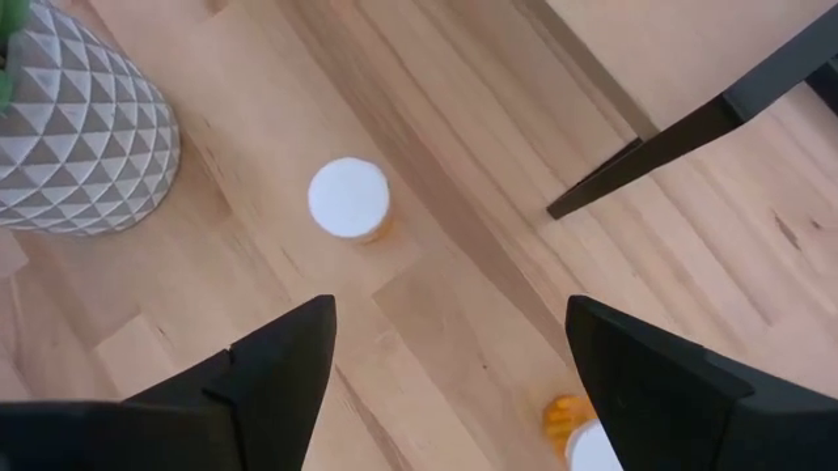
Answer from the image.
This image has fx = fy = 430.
What is the current distance between the fingertips and the white-capped bottle at [348, 198]?
approx 14.0cm

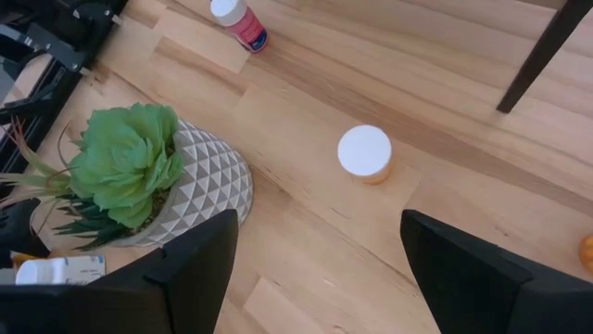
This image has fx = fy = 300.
What is the current distance between the fingertips and the black leg at [546, 52]?
approx 19.2cm

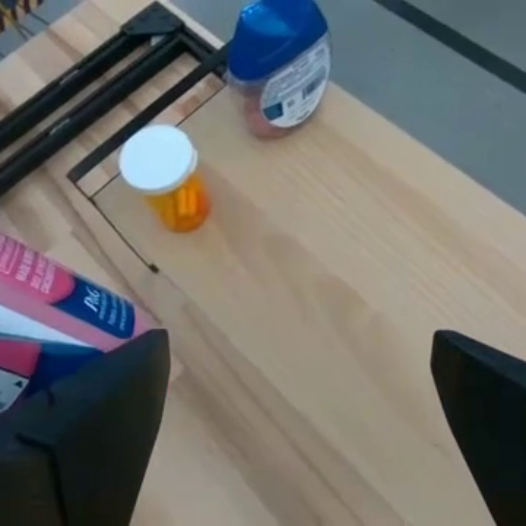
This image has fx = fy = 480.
What is the current distance between the fingertips and the orange bottle at [162, 174]?
approx 19.5cm

